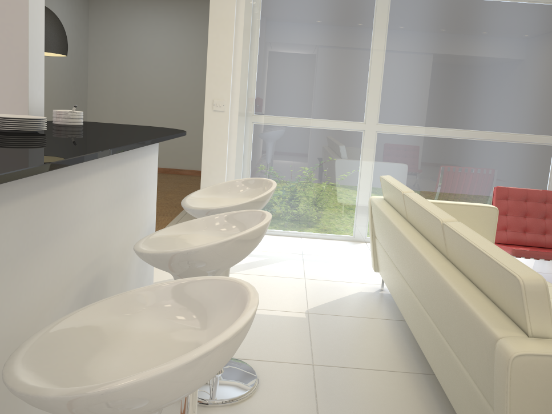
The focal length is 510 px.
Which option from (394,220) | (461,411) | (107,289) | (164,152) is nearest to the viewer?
(107,289)

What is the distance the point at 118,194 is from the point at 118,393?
1257mm

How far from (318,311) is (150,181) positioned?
5.53ft

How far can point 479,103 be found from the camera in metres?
5.17

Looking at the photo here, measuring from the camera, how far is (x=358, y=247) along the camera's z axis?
5244 millimetres

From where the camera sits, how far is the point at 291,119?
5.23 metres

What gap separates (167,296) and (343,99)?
4.37m

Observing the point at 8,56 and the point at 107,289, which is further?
the point at 8,56

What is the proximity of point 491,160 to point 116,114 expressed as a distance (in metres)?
6.70

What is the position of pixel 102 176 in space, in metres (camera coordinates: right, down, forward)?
(-0.59, -0.10, 1.71)

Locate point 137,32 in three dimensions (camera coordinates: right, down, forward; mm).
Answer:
(-2503, -3163, 8996)

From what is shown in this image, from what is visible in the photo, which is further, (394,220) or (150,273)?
(394,220)

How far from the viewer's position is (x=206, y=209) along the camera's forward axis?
2188 millimetres

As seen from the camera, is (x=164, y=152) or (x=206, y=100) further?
(x=164, y=152)

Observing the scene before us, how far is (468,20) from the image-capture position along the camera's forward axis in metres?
5.01

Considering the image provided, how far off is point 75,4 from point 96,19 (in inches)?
25.3

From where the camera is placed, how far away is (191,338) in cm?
102

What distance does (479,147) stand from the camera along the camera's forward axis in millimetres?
5255

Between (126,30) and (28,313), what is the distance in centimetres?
871

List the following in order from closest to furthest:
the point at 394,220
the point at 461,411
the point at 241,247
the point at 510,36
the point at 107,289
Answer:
the point at 241,247, the point at 107,289, the point at 461,411, the point at 394,220, the point at 510,36

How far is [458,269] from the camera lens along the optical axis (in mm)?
2169

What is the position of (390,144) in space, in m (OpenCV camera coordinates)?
(1.20, -0.66, 5.27)

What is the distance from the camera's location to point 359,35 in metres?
5.07
